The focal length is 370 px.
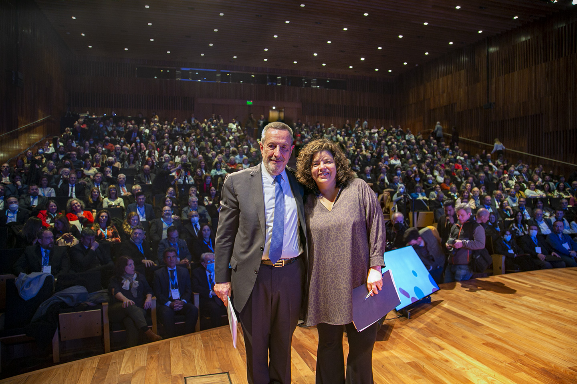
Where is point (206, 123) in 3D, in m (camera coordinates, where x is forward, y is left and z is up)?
(10.55, 2.33, 1.95)

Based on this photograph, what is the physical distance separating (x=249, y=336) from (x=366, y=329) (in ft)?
1.41

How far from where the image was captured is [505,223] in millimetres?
4734

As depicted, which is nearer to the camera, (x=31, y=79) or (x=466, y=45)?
(x=31, y=79)

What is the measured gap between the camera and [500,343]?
2.20 metres

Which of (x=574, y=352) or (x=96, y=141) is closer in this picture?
(x=574, y=352)

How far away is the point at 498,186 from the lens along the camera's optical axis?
23.1 ft

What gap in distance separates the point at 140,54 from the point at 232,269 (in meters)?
12.8

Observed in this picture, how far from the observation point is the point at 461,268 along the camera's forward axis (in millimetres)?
3477

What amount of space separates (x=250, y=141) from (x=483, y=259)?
6.27m

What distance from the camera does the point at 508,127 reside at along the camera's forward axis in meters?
10.4

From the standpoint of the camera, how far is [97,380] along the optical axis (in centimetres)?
188

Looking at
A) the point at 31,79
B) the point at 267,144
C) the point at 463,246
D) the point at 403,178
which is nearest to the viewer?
the point at 267,144

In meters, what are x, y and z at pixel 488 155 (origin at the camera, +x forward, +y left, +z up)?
(9.33, -5.05, 0.93)

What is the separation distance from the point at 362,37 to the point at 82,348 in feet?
33.4

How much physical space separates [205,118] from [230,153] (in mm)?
6790

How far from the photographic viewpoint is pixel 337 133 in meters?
10.1

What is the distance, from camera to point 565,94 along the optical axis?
29.2 feet

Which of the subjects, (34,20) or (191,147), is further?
(34,20)

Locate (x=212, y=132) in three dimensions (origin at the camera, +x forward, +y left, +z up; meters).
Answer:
(9.13, 1.88, 1.47)

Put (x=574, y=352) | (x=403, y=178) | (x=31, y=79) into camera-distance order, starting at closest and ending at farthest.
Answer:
1. (x=574, y=352)
2. (x=403, y=178)
3. (x=31, y=79)

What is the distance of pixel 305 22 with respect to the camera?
30.7ft

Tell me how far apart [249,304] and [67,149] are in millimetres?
6680
